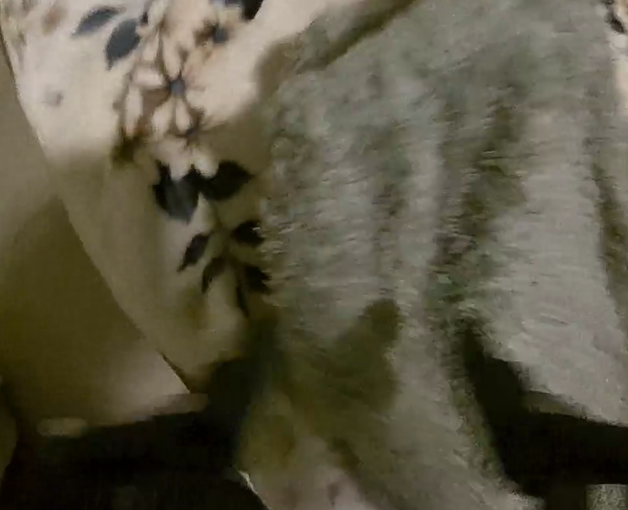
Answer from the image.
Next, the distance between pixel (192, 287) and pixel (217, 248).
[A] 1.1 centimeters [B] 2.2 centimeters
B

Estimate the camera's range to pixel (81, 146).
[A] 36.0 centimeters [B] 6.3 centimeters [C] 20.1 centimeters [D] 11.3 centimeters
C

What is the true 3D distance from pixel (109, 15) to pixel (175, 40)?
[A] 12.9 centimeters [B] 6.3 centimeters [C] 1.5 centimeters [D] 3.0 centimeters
B

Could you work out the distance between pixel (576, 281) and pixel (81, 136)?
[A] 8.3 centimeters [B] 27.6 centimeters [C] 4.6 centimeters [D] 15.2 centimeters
B

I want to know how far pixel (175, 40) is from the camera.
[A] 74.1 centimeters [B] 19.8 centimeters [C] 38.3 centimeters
B

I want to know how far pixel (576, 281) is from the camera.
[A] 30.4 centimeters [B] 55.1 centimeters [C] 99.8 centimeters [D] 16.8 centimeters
D

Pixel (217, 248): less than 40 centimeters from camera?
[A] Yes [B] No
A

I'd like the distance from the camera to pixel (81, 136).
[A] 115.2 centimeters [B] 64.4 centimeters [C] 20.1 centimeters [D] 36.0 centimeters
C

